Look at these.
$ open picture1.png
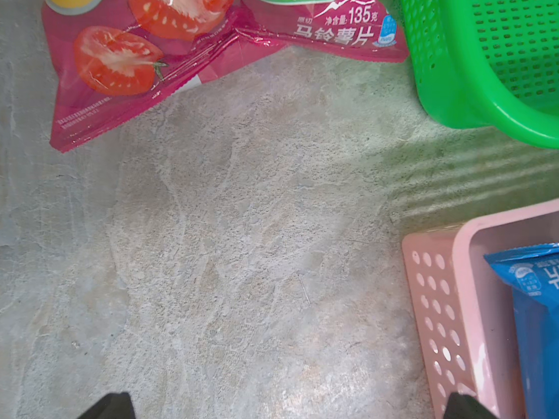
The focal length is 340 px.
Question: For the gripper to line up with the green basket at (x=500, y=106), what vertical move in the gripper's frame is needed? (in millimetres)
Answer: 57 mm up.

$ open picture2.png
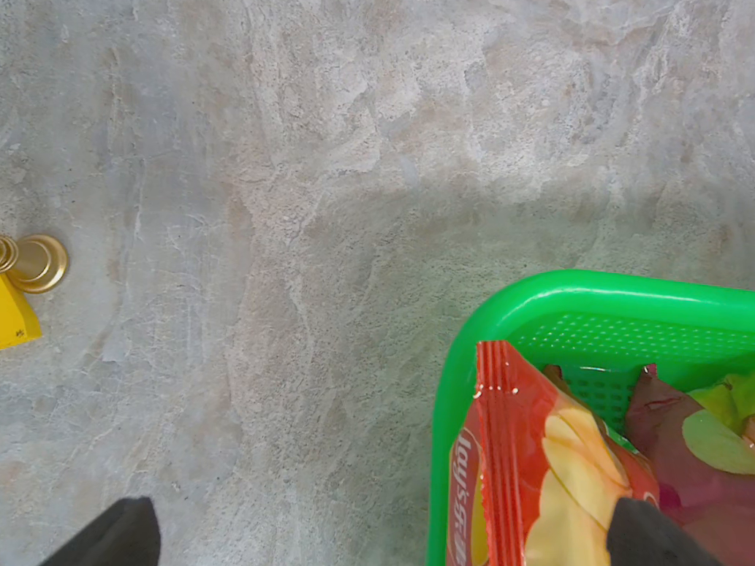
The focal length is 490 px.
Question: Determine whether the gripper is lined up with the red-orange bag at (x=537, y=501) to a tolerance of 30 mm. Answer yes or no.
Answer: No.

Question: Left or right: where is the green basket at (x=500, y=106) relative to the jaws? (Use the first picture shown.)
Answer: Right.

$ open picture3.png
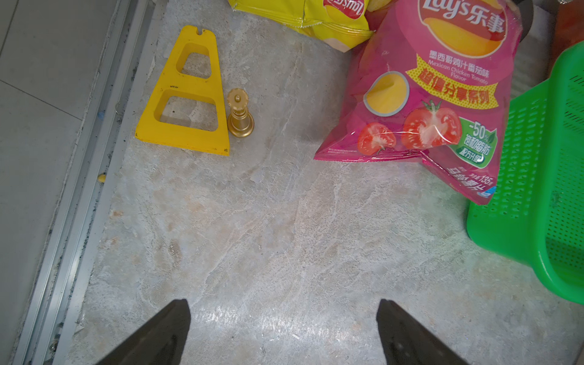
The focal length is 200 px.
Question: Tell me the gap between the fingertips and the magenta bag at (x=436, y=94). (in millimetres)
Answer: 214 mm.

